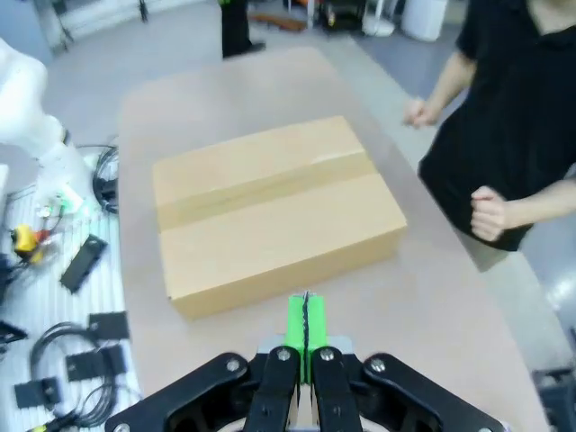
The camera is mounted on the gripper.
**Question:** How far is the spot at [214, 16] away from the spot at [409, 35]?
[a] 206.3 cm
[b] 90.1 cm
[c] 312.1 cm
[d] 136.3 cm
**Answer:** a

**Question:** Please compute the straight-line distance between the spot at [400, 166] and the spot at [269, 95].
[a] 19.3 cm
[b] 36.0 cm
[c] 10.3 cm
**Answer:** b

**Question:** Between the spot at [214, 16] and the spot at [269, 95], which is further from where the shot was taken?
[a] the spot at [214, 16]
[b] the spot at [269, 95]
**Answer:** a

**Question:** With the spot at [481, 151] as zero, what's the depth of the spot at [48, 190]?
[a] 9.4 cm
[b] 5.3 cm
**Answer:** a

